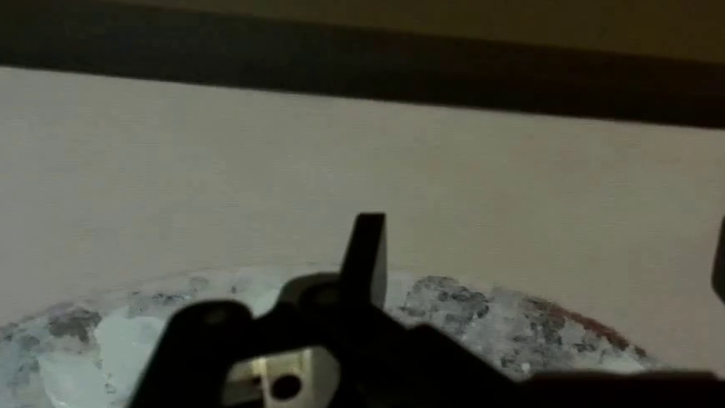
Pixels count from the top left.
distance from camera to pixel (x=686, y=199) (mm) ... 304
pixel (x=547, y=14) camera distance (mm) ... 317
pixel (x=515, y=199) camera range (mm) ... 300
